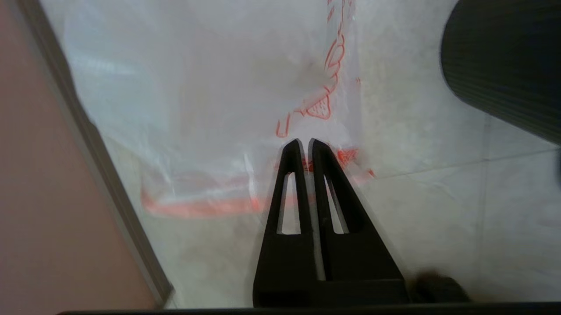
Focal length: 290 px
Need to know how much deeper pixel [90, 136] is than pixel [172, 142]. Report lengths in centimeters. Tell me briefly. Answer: The difference in camera distance, pixel [90, 136] minus pixel [172, 142], is 7.4 centimeters.
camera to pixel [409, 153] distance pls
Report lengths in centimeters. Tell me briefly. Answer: In camera coordinates, pixel [409, 153] has a depth of 49.0 centimeters.
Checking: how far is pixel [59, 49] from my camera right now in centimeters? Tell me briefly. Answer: The estimated depth of pixel [59, 49] from the camera is 44.1 centimeters.
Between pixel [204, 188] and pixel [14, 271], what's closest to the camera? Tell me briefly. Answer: Depth-wise, of pixel [204, 188] and pixel [14, 271], the nearer is pixel [14, 271].
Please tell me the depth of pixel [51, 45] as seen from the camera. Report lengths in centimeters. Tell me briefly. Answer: Pixel [51, 45] is at a depth of 42.6 centimeters.
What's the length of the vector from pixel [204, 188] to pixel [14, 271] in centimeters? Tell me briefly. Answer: Going straight from pixel [204, 188] to pixel [14, 271] covers 23.6 centimeters.
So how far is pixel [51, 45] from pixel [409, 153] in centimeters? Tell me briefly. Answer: The real-world distance between pixel [51, 45] and pixel [409, 153] is approximately 59.0 centimeters.
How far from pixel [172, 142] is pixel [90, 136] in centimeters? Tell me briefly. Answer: A straight line from pixel [90, 136] to pixel [172, 142] would be 17.8 centimeters long.
